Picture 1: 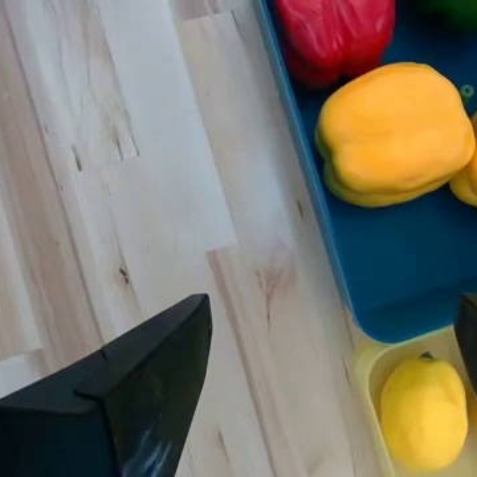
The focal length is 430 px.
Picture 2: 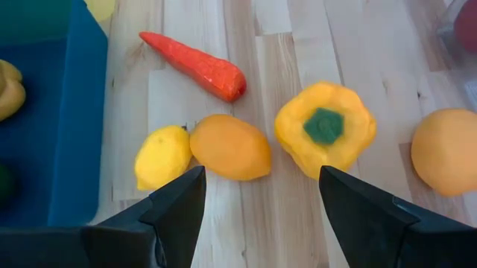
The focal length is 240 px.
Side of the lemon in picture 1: right.
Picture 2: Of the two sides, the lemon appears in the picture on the left.
